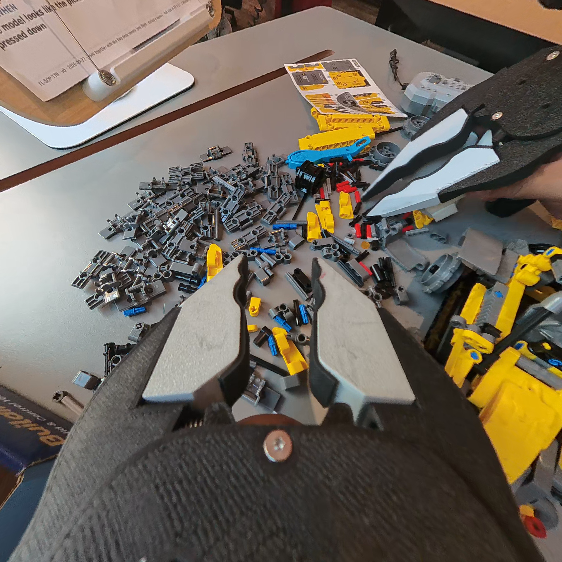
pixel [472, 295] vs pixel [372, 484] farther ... Pixel [472, 295]
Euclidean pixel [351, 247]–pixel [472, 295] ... 9.9 cm
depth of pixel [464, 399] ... 6.2 cm
